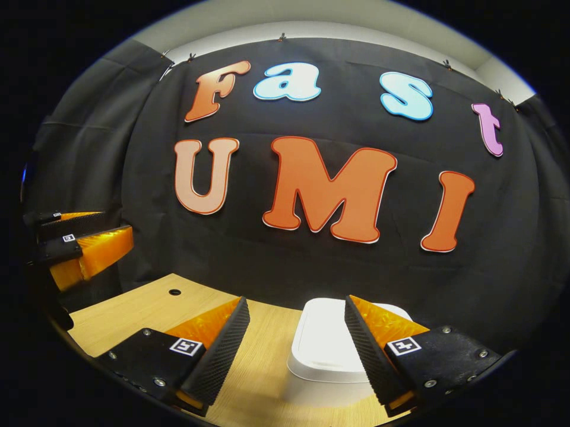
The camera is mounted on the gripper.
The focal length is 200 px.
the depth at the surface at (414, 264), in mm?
Approx. 501 mm.
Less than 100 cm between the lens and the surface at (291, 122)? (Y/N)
Y.
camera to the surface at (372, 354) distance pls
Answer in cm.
Approx. 6.3 cm.
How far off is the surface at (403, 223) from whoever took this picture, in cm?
Approx. 48.3 cm.
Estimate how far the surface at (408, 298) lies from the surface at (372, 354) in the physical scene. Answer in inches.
Approx. 26.9 in.
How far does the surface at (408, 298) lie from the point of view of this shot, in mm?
Approx. 532 mm.
